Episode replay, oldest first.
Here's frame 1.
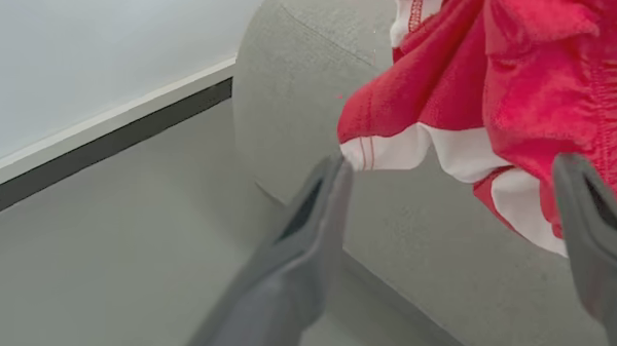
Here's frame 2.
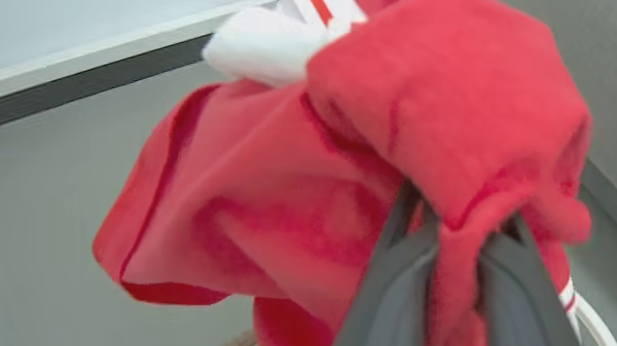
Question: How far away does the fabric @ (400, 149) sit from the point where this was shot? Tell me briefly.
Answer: Roughly 89 millimeters.

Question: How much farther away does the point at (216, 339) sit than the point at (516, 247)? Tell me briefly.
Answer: Roughly 434 millimeters farther from the camera.

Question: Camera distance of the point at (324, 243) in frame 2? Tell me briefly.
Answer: Close to 112 millimeters.

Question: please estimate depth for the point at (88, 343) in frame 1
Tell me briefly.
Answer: Roughly 624 millimeters.

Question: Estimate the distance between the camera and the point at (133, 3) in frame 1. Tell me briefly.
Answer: About 688 millimeters.

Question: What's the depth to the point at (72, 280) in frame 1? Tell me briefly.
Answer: 678 millimeters from the camera.

